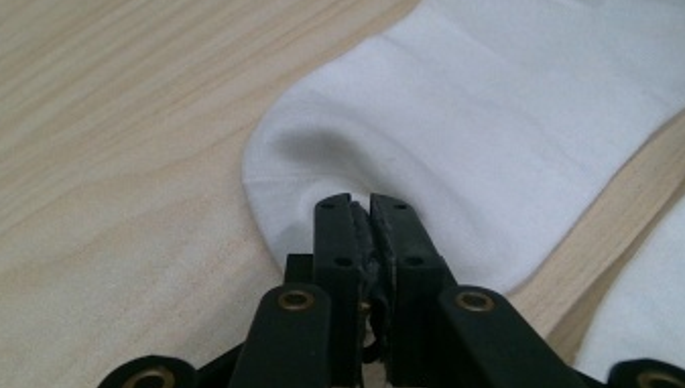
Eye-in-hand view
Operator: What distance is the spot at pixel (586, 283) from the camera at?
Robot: 11.2 cm.
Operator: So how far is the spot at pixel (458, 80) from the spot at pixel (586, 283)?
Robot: 6.9 cm.
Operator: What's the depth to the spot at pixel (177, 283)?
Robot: 10.7 cm.
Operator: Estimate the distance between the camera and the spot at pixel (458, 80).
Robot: 14.0 cm.
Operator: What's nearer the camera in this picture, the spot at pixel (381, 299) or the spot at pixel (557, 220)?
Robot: The spot at pixel (381, 299).
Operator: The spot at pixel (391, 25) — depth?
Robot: 15.0 cm.
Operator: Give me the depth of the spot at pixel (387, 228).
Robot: 8.5 cm.
